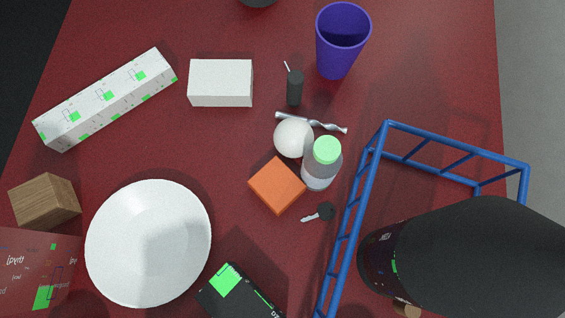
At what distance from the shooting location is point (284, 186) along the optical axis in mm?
437

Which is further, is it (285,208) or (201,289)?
(285,208)

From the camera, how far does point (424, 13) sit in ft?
1.832

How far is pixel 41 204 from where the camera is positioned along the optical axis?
0.408 metres

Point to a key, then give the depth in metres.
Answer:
[323,212], 0.454 metres

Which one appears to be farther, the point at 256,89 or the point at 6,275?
the point at 256,89

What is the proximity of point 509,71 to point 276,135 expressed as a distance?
0.611m

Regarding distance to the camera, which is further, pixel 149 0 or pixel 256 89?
pixel 149 0

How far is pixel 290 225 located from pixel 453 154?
0.260 metres

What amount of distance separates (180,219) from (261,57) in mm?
280

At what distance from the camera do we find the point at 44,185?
0.415m

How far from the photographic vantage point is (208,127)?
1.623 ft

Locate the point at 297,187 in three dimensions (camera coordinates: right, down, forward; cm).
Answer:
(2.0, 3.8, 43.6)

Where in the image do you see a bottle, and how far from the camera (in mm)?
[321,163], 366 mm

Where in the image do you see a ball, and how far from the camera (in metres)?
[292, 137], 0.431 metres

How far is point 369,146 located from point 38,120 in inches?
18.14

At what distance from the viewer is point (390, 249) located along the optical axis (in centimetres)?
30.4

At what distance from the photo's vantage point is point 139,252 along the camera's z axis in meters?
0.437

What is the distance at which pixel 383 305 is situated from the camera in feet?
1.386

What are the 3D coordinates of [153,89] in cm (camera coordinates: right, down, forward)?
(-19.5, -10.5, 49.8)
